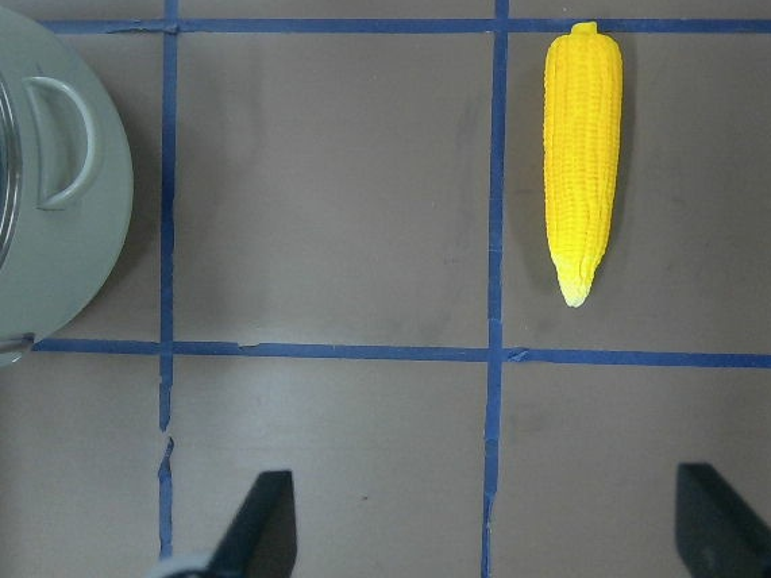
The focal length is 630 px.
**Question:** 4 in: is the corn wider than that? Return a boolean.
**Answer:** False

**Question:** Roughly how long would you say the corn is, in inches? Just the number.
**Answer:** 7.2

